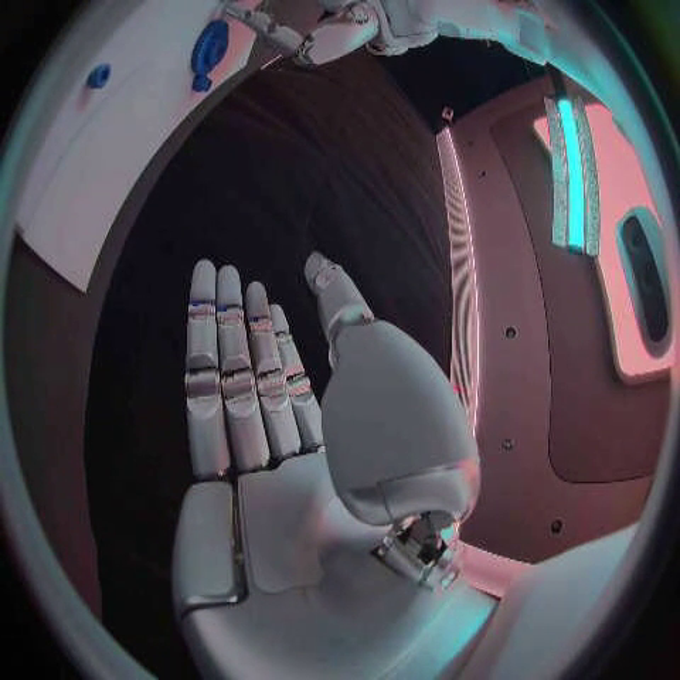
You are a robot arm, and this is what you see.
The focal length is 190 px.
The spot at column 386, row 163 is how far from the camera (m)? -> 1.15 m
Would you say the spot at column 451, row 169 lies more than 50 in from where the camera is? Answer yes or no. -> Yes
